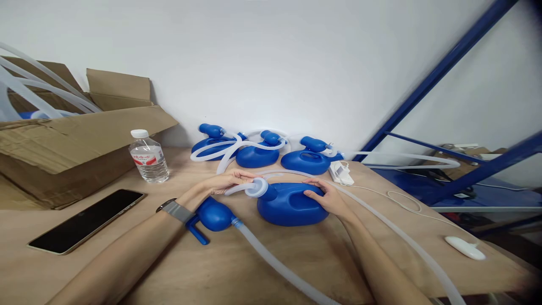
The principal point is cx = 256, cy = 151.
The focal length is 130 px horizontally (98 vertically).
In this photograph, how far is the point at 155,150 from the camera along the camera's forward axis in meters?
0.362

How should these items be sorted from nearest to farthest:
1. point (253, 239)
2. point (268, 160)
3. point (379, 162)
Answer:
point (253, 239)
point (268, 160)
point (379, 162)

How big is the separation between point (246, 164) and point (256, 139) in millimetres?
194

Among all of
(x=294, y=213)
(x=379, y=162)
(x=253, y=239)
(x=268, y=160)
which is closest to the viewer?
(x=253, y=239)

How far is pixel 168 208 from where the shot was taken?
0.860ft

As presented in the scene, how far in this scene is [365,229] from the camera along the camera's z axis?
284 mm

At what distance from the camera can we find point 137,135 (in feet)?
1.068

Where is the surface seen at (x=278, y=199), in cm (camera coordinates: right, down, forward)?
(5.5, 15.7, 32.2)

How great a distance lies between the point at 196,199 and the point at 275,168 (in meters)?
0.395

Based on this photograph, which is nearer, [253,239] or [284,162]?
[253,239]

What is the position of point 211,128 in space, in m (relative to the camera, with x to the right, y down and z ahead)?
(-0.185, -0.124, 0.543)

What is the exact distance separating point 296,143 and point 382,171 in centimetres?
70.3

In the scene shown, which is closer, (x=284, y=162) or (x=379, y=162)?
(x=284, y=162)

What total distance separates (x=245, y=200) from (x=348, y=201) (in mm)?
364

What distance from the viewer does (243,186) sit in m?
0.315

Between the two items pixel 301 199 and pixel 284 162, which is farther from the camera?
pixel 284 162

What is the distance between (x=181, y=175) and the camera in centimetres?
47.1

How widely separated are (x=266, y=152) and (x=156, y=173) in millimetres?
395

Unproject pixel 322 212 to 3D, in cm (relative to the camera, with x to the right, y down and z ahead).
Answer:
(17.1, 21.0, 34.0)

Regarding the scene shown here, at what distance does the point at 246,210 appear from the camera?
1.236ft

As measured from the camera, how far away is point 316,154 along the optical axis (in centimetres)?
57.1

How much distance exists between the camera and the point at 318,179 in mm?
351

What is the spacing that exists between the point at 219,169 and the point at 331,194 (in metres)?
0.293
